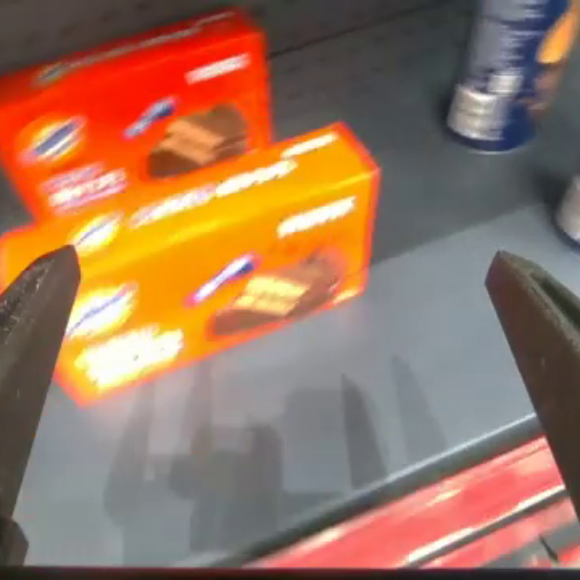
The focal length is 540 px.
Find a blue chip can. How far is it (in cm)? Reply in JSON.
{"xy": [526, 29], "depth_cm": 31.2}
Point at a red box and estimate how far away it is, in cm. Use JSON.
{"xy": [103, 121], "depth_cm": 33.9}
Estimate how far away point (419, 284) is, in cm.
32.9
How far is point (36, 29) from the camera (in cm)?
32.4
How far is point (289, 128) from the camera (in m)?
0.43
